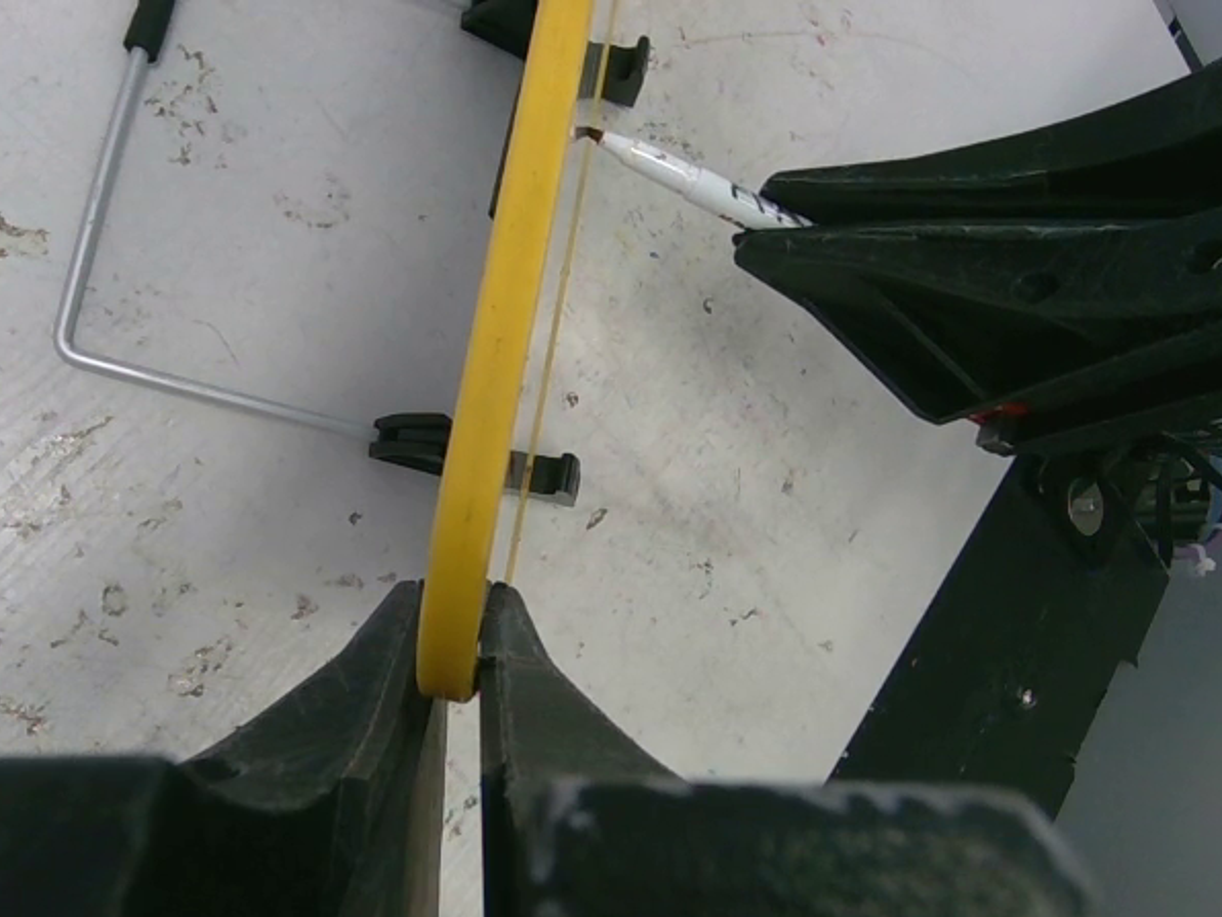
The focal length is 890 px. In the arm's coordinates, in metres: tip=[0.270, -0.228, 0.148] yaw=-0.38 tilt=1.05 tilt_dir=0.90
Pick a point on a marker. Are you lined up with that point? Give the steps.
Marker: pixel (708, 189)
Spot straight below the gripper: (274, 595)
Gap right in the picture ~ 0.098 m
Gap up in the picture ~ 0.115 m
Picture right, in the arm's axes = (cos(yaw), sin(yaw)) = (cos(-0.38), sin(-0.38)) = (0.929, -0.371)
Picture up, in the arm's axes = (-sin(yaw), cos(yaw)) = (0.371, 0.929)
Move = gap right * picture right + gap up * picture up = 0.098 * (0.929, -0.371) + 0.115 * (0.371, 0.929) = (0.134, 0.070) m
New position = tip + move = (0.270, -0.228) + (0.134, 0.070) = (0.404, -0.158) m
Distance to move = sqrt(0.134**2 + 0.070**2) = 0.151 m
Lined up (within 0.02 m)? 0.151 >= 0.02, so no
